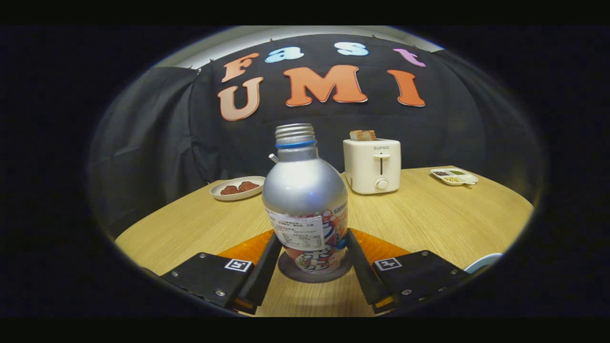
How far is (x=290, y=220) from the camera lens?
103 millimetres

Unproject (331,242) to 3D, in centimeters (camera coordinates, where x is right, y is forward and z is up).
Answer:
(1.9, 11.6, -6.0)

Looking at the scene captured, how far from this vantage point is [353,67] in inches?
21.08

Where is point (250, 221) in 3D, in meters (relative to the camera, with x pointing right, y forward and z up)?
(-0.123, 0.307, -0.106)

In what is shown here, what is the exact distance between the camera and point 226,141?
0.83 metres

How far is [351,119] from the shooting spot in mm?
641

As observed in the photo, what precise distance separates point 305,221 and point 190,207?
487 mm

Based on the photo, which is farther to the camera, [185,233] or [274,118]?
[274,118]

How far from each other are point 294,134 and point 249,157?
80.3cm

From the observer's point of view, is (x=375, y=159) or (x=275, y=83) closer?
(x=375, y=159)

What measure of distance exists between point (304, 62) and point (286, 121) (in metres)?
0.39

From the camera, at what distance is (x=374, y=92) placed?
567 mm

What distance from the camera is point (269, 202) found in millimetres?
107

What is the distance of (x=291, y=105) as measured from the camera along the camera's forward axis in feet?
2.21

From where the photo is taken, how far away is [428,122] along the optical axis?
1.803ft

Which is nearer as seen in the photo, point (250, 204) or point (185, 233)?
point (185, 233)

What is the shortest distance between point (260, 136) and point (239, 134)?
5.67 inches

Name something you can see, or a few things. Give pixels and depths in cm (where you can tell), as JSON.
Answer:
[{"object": "small divided dish", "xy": [455, 176]}, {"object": "orange mat", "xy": [383, 247], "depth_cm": 9.9}, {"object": "silver bottle", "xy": [305, 195], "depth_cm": 9.9}, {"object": "dark round coaster", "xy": [291, 272]}, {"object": "white toaster", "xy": [372, 164], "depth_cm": 33.5}]
